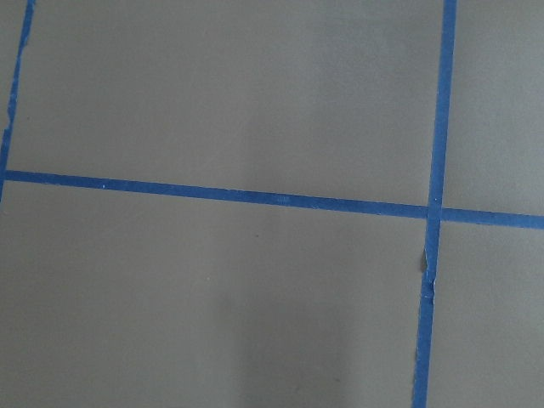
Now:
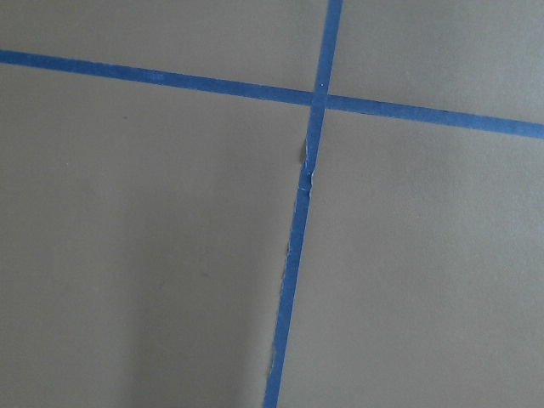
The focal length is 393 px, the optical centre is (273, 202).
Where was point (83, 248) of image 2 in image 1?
[223, 356]
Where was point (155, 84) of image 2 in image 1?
[282, 206]
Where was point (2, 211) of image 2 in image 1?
[151, 322]
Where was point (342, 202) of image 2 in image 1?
[466, 309]
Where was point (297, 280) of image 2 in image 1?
[428, 386]
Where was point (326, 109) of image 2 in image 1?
[442, 221]
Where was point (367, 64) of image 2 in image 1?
[477, 178]
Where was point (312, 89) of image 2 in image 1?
[426, 204]
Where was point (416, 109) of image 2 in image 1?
[530, 217]
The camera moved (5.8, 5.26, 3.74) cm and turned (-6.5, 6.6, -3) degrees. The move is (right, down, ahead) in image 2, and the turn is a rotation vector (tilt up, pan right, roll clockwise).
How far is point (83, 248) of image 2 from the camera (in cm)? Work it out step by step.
Same point in image 1: (223, 356)
Lens distortion: small
Without the rotation = (223, 356) rotated by (6.5, -6.6, 3) degrees = (172, 305)
Shift in x = 172 - 83 = 89 px
Pixels from centre = 172 - 273 = -101 px
Depth = (focal length · move right - pixels from centre · move ahead) / shift = (393 · 5.8 - (-101) · 3.74) / 89 = (2279.4 - (-377.74)) / 89 = 2657.14 / 89 = 29.9 cm
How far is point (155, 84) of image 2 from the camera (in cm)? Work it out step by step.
Same point in image 1: (282, 206)
Lens distortion: small
Without the rotation = (282, 206) rotated by (6.5, -6.6, 3) degrees = (237, 160)
Shift in x = 237 - 155 = 82 px
Pixels from centre = 237 - 273 = -36 px
Depth = (focal length · move right - pixels from centre · move ahead) / shift = (393 · 5.8 - (-36) · 3.74) / 82 = (2279.4 - (-134.64)) / 82 = 2414.04 / 82 = 29.4 cm
